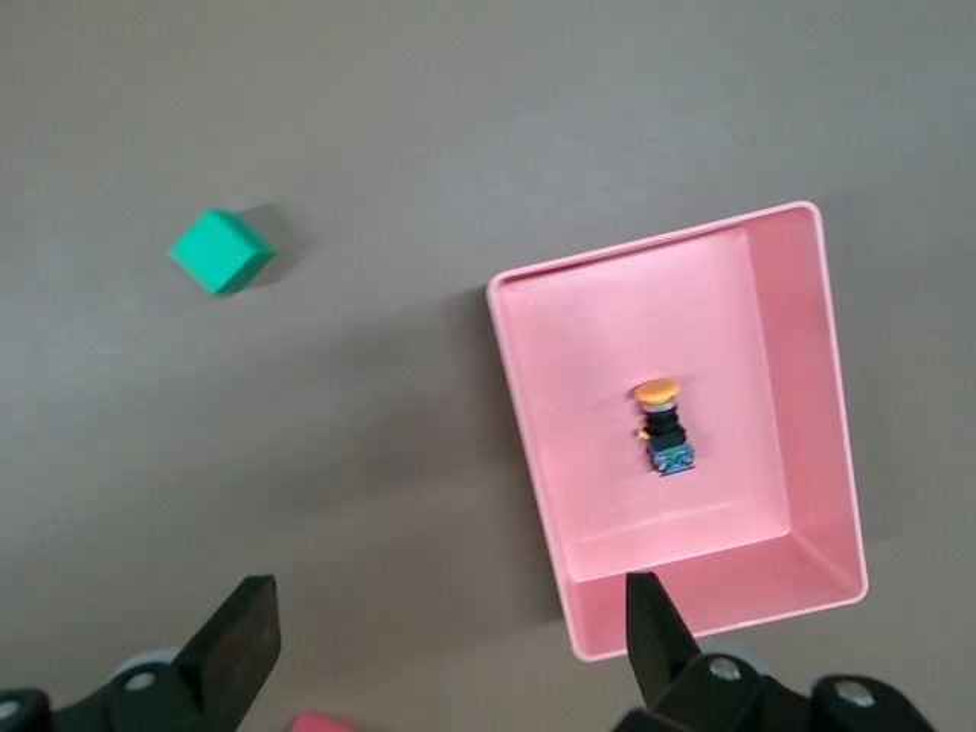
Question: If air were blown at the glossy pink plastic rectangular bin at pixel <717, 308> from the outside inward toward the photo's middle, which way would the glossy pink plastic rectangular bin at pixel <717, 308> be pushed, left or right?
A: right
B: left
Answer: B: left

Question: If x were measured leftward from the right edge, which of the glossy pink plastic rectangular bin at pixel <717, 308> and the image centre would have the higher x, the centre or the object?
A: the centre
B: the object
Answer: A: the centre

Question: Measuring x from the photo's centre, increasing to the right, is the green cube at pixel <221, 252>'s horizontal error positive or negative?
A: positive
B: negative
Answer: B: negative

